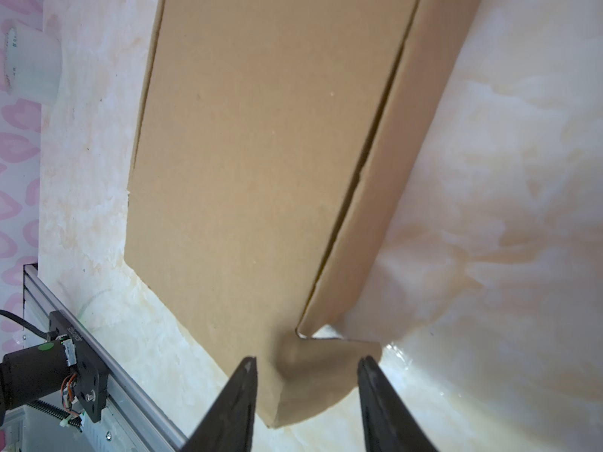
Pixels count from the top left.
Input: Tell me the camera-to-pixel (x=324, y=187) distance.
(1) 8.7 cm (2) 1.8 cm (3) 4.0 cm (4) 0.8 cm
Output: 1
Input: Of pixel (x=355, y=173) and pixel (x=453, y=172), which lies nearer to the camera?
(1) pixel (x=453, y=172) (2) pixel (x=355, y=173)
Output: 2
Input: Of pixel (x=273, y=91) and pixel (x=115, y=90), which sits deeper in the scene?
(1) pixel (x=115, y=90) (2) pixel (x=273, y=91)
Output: 1
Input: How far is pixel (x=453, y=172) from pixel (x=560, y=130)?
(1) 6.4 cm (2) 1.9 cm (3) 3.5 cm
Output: 3
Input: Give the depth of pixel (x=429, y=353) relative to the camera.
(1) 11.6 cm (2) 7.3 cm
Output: 1
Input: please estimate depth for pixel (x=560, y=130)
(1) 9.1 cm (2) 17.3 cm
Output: 1
